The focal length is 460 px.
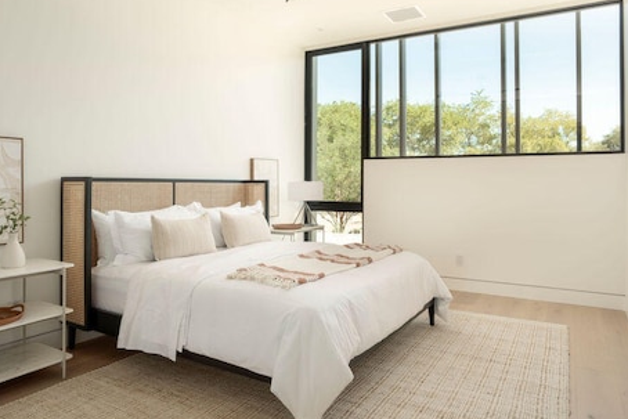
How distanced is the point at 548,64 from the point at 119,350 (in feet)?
15.9

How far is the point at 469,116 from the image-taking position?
521cm

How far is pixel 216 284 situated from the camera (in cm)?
269

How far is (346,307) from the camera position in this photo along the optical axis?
8.37ft

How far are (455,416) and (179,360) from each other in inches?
69.4

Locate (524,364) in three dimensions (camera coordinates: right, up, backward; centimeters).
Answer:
(139, -101, -313)

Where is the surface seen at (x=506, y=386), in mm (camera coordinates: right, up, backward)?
(1133, -1036, -2805)

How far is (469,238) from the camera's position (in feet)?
16.8

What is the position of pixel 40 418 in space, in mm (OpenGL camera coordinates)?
(-1386, -1055, -2374)

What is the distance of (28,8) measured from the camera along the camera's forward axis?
3099 mm

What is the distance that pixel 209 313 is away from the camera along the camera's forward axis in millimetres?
2609

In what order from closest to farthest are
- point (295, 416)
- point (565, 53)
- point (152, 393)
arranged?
point (295, 416)
point (152, 393)
point (565, 53)

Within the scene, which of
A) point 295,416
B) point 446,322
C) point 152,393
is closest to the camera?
point 295,416

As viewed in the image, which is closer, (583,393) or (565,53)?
(583,393)

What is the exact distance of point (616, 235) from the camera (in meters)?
4.44

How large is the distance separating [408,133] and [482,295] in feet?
6.61

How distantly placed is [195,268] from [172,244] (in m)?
0.51

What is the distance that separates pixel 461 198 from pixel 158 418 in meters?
3.83

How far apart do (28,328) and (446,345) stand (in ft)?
9.78

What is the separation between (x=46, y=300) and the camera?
336cm

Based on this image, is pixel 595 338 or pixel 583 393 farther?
pixel 595 338

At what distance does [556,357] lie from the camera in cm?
326

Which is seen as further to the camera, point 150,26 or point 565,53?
point 565,53
